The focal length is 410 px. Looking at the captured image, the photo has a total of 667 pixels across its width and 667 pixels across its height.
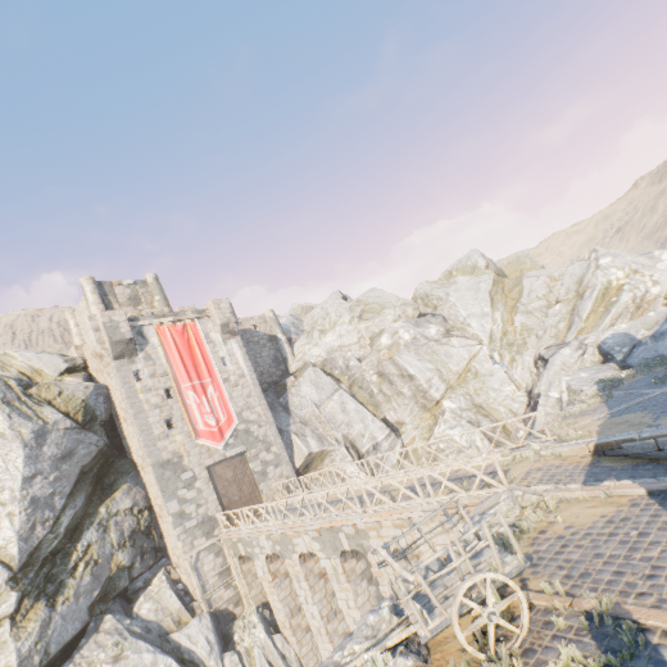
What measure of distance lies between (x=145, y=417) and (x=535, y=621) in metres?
22.4

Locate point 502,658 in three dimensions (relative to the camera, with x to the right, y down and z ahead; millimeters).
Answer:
(2457, 4751, 5692)

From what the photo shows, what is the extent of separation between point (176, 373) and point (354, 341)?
16301mm

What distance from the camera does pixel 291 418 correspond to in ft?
104

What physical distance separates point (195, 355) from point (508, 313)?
24325 mm

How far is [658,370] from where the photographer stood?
19.6 m

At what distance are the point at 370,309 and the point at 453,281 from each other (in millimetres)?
8208

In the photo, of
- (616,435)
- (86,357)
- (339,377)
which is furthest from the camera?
(339,377)

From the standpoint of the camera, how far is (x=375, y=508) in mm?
14840

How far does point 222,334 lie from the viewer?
2923 cm

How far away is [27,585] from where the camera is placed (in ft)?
55.0

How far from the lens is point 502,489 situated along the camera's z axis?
1152 centimetres

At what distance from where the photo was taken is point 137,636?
18345 millimetres

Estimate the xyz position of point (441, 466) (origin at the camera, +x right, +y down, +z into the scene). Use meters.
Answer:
(3.41, 4.22, 12.73)

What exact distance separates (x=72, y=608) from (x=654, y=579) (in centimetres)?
2220

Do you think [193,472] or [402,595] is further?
[193,472]

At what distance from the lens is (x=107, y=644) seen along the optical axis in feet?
57.2

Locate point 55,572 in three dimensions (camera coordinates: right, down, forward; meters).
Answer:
(-12.96, 11.18, 18.10)

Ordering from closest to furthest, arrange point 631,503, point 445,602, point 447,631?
point 445,602, point 447,631, point 631,503

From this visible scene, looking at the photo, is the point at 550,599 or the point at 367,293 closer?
the point at 550,599

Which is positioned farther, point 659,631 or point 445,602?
point 445,602

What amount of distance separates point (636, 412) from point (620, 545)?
9.26m

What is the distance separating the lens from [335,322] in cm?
3803
